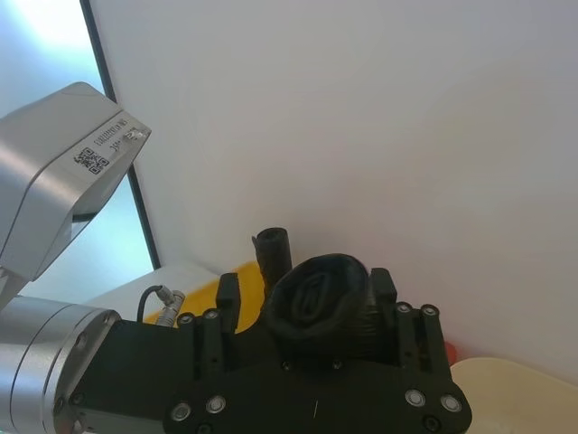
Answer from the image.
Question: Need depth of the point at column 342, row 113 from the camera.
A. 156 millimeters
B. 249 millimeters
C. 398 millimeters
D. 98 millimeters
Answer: C.

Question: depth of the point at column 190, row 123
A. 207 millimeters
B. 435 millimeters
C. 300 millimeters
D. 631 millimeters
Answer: D.

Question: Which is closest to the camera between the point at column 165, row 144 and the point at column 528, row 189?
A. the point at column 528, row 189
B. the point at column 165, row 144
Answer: A.

